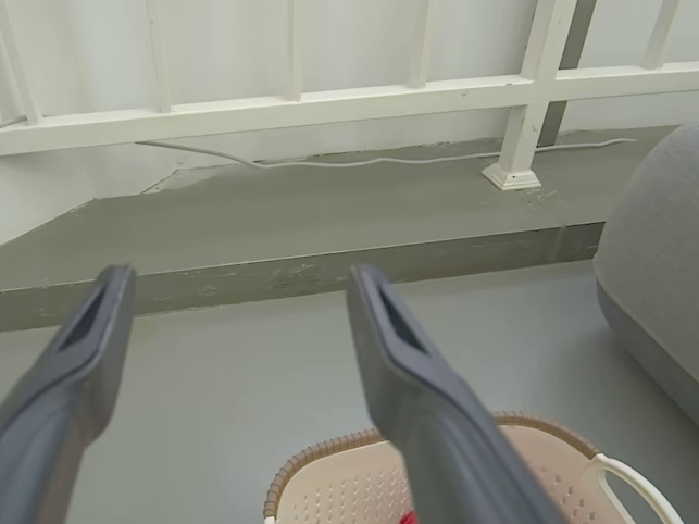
the spot at [46, 403] z-depth	2.8 inches
the spot at [291, 317] depth estimate	30.6 inches
nearest pick (the spot at [310, 509], the spot at [547, 396])	the spot at [310, 509]
the spot at [401, 54] z distance from camera	39.9 inches
depth at the spot at [651, 266]	25.5 inches
